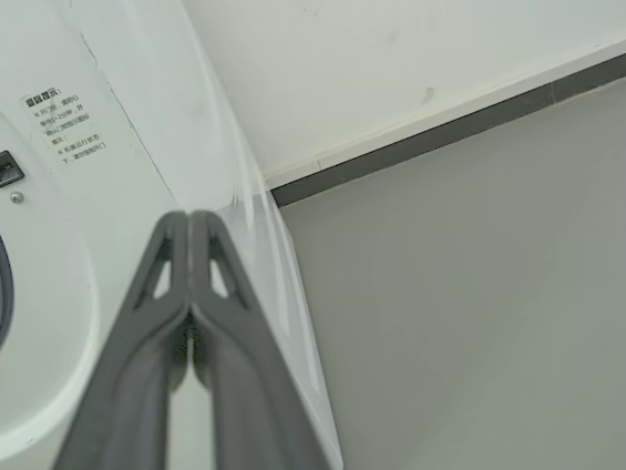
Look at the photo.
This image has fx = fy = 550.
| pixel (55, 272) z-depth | 38.0 centimetres |
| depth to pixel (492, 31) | 94.4 centimetres |
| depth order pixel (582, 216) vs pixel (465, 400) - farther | Pixel (582, 216) |
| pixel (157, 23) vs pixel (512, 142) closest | Pixel (157, 23) |
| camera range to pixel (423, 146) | 104.2 centimetres |
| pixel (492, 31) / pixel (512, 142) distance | 18.4 centimetres |
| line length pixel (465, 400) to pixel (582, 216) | 32.0 centimetres |
